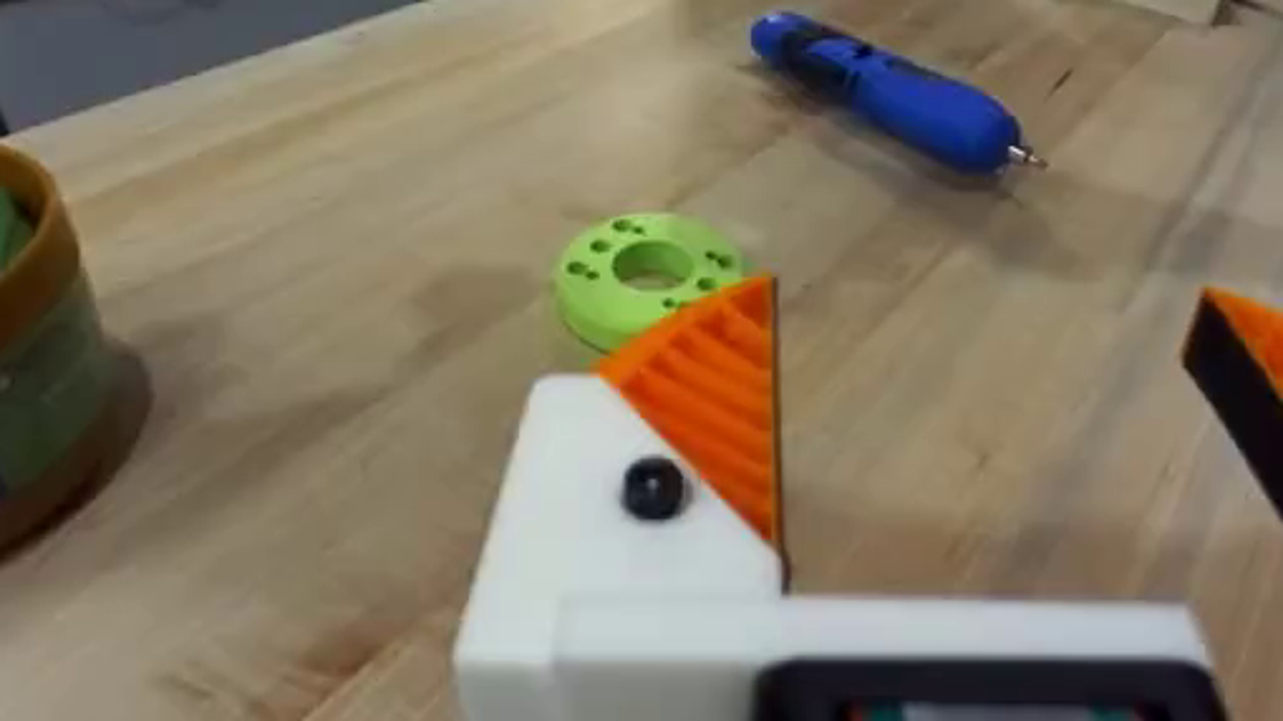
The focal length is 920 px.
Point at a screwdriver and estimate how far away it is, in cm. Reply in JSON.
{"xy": [918, 104], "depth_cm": 55.0}
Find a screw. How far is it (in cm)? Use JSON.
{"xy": [656, 480], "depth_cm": 14.1}
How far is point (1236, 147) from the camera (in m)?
0.617
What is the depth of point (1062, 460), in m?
0.382
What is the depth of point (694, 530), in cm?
13.6
